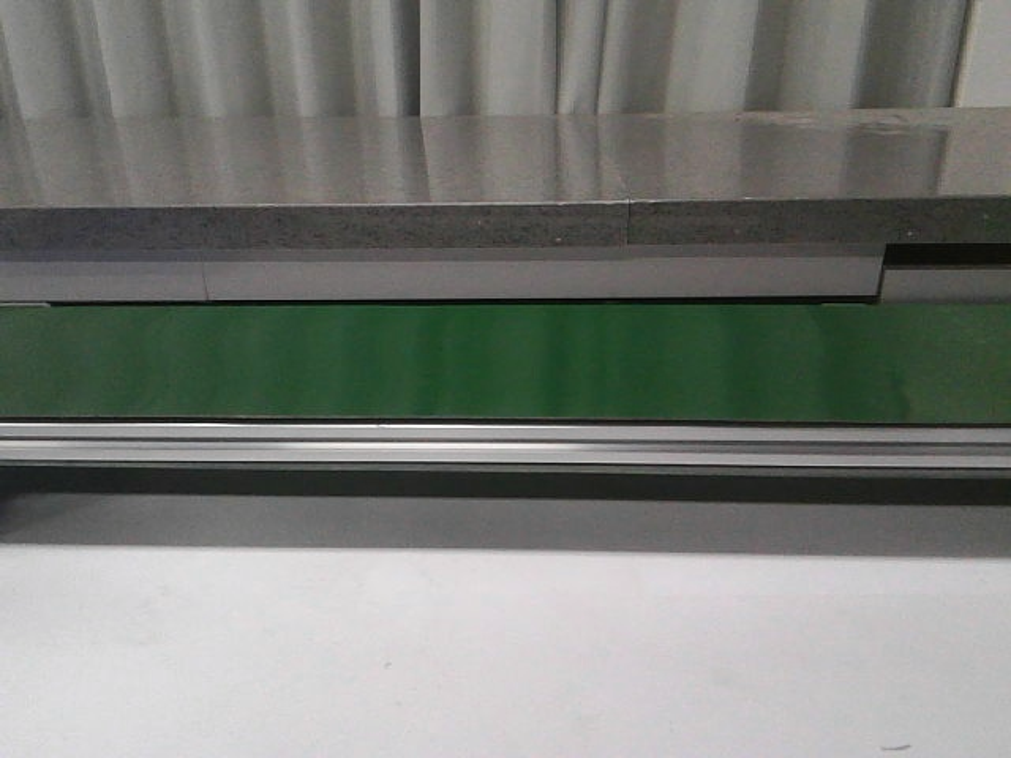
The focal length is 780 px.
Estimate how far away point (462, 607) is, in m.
0.343
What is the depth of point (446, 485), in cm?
43.3
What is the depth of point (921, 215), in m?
0.633
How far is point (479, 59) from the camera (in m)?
1.243
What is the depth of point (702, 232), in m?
0.646
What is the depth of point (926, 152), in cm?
122.5
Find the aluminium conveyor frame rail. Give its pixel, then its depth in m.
(22, 444), 0.376 m
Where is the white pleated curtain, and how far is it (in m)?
(62, 60), 1.271 m
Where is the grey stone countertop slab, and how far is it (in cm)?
(940, 176), 120.7 cm
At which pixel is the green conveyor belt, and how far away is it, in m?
(700, 363), 0.405 m
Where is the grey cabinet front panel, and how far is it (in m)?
(899, 273), 0.671 m
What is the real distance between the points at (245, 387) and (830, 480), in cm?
31.3
